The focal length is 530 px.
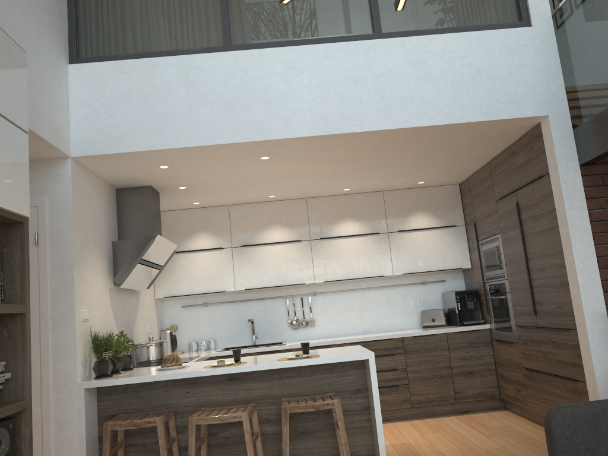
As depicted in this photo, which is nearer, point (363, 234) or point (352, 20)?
point (352, 20)

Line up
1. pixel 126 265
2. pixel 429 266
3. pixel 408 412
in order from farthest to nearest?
pixel 429 266, pixel 408 412, pixel 126 265

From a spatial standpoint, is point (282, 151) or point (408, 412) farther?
point (408, 412)

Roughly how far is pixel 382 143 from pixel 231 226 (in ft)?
7.38

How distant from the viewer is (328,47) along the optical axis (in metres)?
3.89

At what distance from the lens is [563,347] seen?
12.9 ft

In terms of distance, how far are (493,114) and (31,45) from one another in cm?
314

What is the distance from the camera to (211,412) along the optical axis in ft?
11.2

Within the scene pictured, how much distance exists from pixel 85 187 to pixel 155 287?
76.2 inches

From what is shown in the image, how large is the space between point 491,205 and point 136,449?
12.2 ft

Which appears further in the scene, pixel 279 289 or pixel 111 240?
pixel 279 289

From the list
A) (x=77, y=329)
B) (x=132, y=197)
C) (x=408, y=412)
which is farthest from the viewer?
(x=408, y=412)

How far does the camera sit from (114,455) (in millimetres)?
3621

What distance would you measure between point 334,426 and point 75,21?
3477 mm

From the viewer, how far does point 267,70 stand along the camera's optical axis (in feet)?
12.6

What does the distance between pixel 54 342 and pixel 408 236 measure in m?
3.68

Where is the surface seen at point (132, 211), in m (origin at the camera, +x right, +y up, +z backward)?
(-1.51, 0.14, -4.64)

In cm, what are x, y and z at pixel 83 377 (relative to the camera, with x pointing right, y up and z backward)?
(-150, -102, -358)

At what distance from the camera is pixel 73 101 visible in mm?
3784

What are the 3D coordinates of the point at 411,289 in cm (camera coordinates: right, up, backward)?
(122, -70, -602)

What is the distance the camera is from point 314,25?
13.0ft

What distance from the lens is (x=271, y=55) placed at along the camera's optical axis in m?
3.87

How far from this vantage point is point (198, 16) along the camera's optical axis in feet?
13.0
